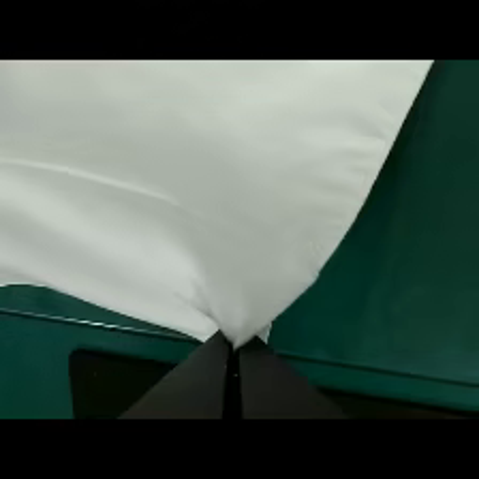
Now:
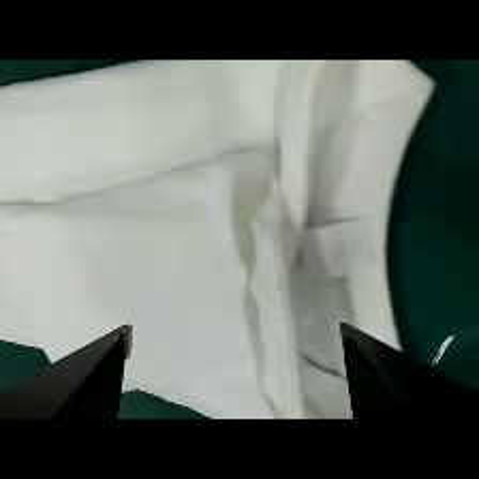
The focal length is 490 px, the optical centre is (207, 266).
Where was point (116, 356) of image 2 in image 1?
on the gripper
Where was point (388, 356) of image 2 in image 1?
on the gripper
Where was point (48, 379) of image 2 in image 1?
on the gripper
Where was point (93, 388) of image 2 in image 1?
on the gripper
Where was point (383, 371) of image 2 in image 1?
on the gripper
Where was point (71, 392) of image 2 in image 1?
on the gripper
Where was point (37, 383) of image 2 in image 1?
on the gripper
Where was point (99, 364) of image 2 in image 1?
on the gripper
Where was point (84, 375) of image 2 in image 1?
on the gripper
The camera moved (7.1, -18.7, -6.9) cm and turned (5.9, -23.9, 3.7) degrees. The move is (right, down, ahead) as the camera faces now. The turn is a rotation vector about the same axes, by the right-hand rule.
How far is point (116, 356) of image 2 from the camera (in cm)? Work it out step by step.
In image 1: it moves with the camera, so can't triangulate
Estimated depth ~ 15.2 cm
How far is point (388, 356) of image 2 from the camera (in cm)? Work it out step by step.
In image 1: it moves with the camera, so can't triangulate
Estimated depth ~ 13.5 cm
